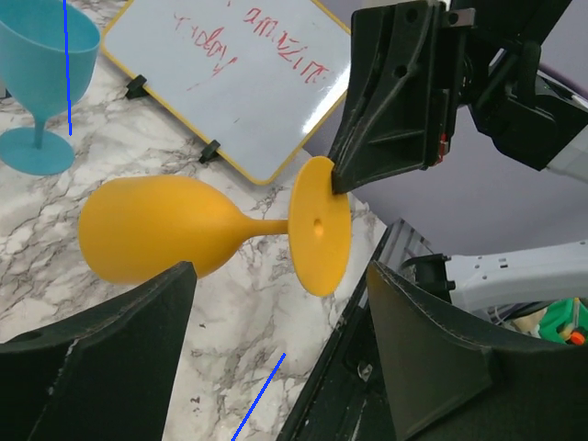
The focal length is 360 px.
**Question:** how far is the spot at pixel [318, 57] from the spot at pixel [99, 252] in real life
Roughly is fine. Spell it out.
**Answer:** Four hundred fifty-seven millimetres.

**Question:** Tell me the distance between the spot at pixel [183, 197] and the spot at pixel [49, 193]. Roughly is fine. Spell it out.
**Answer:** Two hundred sixty-nine millimetres.

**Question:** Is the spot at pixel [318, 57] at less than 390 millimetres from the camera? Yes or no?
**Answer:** No.

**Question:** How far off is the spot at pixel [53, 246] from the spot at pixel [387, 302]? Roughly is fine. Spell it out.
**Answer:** Three hundred seventy-seven millimetres.

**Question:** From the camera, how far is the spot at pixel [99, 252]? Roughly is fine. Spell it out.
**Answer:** Two hundred forty-six millimetres.

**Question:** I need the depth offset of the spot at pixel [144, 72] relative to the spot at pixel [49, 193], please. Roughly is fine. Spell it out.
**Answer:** One hundred fifty-eight millimetres.

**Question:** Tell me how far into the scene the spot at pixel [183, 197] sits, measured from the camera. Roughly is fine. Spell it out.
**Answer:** Two hundred twenty-eight millimetres.

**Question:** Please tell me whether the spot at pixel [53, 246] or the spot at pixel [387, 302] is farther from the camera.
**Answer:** The spot at pixel [53, 246].

